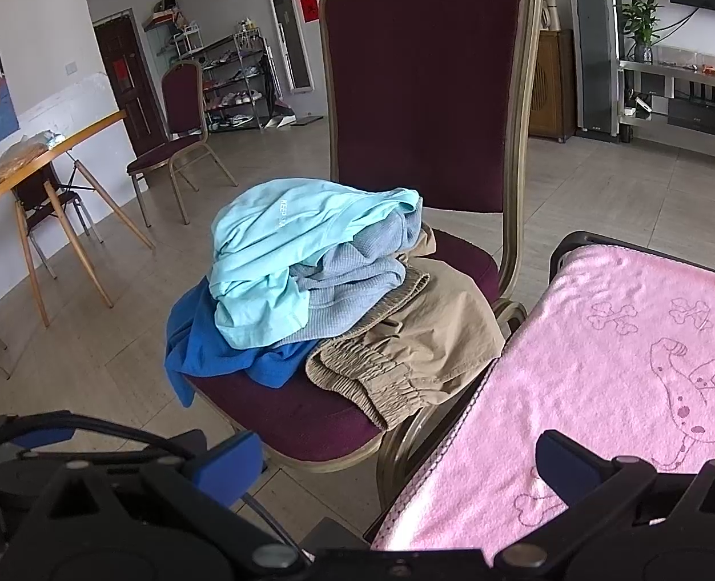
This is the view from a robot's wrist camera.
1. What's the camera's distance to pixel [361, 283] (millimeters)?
437
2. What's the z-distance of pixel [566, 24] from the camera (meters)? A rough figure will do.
1.75
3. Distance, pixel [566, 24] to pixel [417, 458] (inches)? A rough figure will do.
92
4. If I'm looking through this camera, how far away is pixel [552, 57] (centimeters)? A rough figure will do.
175
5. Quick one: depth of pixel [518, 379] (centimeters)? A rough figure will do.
42
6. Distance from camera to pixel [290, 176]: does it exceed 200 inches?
No
